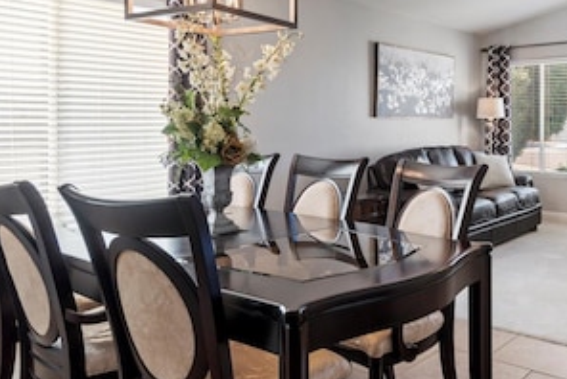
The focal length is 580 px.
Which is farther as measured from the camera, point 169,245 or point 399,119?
point 399,119

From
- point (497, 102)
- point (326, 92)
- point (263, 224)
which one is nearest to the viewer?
point (263, 224)

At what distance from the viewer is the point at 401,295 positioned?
1.65 metres

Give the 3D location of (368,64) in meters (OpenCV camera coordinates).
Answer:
(0.86, -1.26, 5.64)

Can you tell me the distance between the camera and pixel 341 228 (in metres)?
2.52

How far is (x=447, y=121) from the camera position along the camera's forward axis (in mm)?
6820

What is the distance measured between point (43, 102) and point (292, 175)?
5.34 feet

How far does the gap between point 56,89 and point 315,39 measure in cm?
220

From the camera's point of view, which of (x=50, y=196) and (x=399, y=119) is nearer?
(x=50, y=196)

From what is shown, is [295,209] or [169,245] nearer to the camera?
[169,245]

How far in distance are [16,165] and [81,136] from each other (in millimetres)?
397

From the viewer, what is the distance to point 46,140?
374cm

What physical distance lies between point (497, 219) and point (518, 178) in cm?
121

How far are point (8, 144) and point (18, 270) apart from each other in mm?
1631

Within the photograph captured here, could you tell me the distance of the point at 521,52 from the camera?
6.80m

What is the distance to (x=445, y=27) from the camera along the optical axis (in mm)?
6608

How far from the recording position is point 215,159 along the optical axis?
2.37 meters

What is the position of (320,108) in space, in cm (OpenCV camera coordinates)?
(35, -74, 517)

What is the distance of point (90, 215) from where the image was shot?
5.28 ft

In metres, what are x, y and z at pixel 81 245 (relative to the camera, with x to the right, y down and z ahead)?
(-0.72, 0.20, 2.39)

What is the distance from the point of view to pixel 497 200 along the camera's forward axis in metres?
5.30

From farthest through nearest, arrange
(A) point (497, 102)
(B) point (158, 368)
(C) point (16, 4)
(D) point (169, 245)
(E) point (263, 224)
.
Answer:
(A) point (497, 102) → (C) point (16, 4) → (E) point (263, 224) → (D) point (169, 245) → (B) point (158, 368)

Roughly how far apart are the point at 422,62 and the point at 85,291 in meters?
5.07
